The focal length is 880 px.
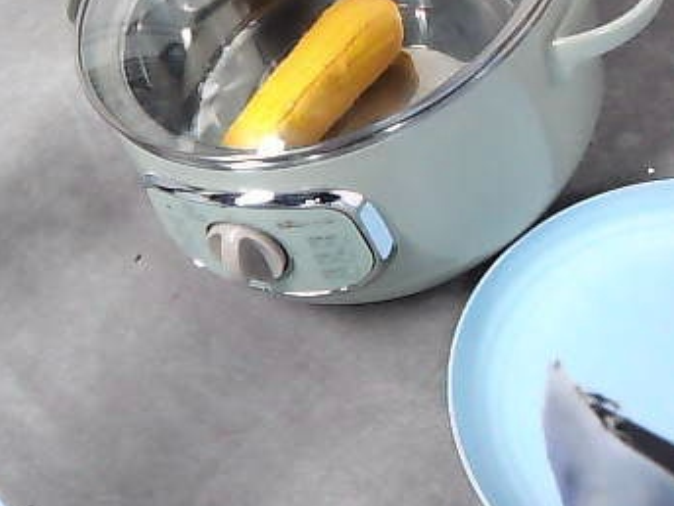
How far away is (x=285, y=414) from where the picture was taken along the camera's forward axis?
448mm

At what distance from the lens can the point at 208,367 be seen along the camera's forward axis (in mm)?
475

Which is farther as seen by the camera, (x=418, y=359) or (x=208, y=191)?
(x=418, y=359)

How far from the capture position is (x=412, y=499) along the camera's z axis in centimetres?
40.8

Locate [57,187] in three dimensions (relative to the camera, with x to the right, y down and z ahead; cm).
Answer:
(-19.0, -4.5, 58.5)

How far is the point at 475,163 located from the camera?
0.385 metres

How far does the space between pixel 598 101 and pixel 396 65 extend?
109 mm

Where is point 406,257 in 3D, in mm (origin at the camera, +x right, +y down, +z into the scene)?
(32, 2, 411)

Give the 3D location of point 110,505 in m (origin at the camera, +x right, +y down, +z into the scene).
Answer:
(-0.116, 0.129, 0.446)

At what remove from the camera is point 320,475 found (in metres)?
0.426

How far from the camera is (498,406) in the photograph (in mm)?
412

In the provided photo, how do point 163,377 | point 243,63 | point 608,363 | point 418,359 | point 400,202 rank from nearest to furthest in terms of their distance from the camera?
point 400,202 → point 608,363 → point 418,359 → point 163,377 → point 243,63

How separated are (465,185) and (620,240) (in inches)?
3.71

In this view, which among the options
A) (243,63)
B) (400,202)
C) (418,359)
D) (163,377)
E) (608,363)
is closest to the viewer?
(400,202)

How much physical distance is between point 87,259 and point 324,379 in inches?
7.24

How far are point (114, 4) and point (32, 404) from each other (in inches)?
9.02

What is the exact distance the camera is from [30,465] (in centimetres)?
47.1

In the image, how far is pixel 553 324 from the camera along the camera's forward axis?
1.412 feet

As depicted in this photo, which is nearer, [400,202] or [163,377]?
[400,202]

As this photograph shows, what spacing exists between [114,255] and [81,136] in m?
0.116

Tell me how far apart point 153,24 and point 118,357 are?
0.617ft

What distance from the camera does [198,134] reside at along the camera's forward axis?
493mm

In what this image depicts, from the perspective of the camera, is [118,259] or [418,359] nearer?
[418,359]
